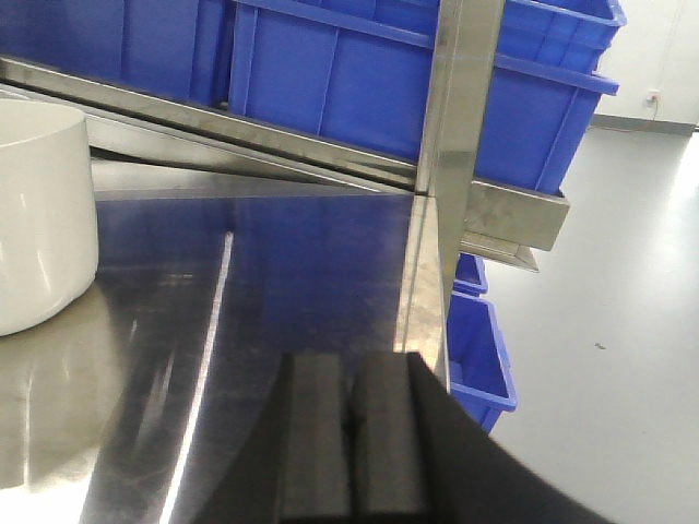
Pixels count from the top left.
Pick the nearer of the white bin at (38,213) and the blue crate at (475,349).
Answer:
The white bin.
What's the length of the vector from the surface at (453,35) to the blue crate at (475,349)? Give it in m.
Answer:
Around 0.850 m.
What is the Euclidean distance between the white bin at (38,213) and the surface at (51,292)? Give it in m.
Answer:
Around 0.054 m.
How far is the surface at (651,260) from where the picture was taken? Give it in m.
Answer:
Around 2.433 m.
